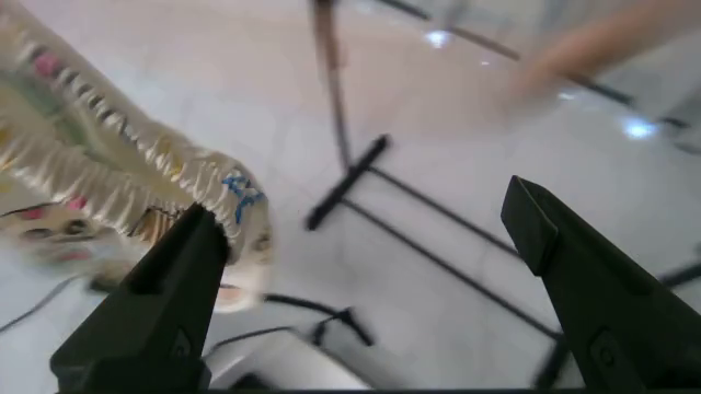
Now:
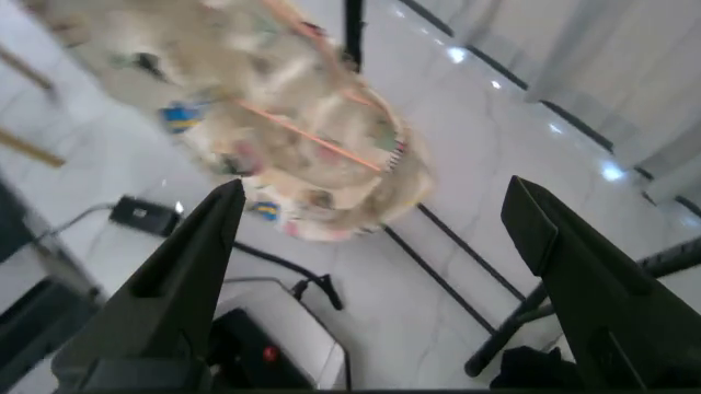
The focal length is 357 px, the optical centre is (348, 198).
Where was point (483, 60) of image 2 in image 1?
[467, 39]
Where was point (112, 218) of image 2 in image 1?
[93, 287]
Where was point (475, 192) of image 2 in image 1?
[493, 179]
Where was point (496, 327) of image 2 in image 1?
[555, 329]
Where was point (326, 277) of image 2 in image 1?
[348, 311]
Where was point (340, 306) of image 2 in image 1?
[370, 342]
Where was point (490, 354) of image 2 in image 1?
[555, 363]
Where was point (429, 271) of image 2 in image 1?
[463, 279]
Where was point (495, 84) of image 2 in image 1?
[484, 62]
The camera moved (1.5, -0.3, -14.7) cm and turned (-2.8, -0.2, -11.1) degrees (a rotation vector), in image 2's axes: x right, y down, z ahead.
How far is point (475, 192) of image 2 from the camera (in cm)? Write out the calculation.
Same point in image 1: (493, 179)
Lens distortion: small
Without the rotation = (493, 179) rotated by (2.8, 0.2, 11.1) degrees = (497, 190)
Shift in x = 497 - 475 = 22 px
Pixels from centre = 497 - 348 = 149 px
Depth = (focal length · move right - pixels from centre · move ahead) / shift = (357 · 1.5 - 149 · (-14.7)) / 22 = (535.5 - (-2190.3)) / 22 = 2725.8 / 22 = 123.9 cm
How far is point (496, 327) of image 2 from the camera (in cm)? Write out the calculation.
Same point in image 1: (555, 329)
Lens distortion: small
Without the rotation = (555, 329) rotated by (2.8, 0.2, 11.1) degrees = (526, 346)
Shift in x = 526 - 496 = 30 px
Pixels from centre = 526 - 348 = 178 px
Depth = (focal length · move right - pixels from centre · move ahead) / shift = (357 · 1.5 - 178 · (-14.7)) / 30 = (535.5 - (-2616.6)) / 30 = 3152.1 / 30 = 105.1 cm
